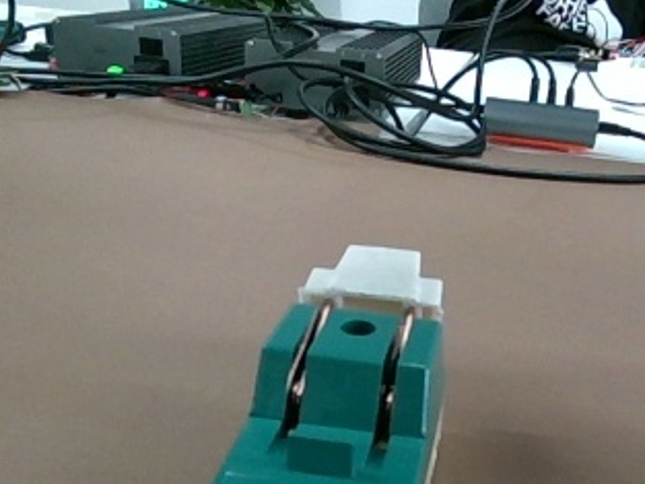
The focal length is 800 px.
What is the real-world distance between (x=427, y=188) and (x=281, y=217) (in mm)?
109

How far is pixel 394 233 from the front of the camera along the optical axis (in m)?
0.416

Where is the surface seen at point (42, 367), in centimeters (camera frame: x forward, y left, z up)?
(27.9, 9.2, -4.2)

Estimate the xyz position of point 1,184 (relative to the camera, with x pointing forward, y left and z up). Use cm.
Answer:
(46.7, 17.2, 3.0)

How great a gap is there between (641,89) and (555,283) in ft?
2.230

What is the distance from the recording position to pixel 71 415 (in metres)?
0.252

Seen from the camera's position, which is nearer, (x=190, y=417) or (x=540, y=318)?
(x=190, y=417)

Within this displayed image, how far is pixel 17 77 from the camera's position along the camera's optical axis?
0.701 m

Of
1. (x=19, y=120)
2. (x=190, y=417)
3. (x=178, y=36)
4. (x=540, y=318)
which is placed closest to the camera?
(x=190, y=417)

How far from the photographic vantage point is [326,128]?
2.089ft

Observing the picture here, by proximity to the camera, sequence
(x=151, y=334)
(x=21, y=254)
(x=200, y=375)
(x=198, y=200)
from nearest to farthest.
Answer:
(x=200, y=375), (x=151, y=334), (x=21, y=254), (x=198, y=200)

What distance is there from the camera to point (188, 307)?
12.80 inches

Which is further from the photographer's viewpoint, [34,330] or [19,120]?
[19,120]

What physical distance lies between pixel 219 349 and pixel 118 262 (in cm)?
9.4

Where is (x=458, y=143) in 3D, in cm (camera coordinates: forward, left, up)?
(60.8, -10.4, 7.5)

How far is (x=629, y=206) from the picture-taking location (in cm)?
47.8

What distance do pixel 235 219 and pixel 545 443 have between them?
231 mm

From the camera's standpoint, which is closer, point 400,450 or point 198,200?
point 400,450

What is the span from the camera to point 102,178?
48.8 cm

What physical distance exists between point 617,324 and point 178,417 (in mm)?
182

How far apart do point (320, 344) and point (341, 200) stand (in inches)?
10.80

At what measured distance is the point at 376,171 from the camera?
527mm

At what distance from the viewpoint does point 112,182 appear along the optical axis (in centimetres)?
48.0
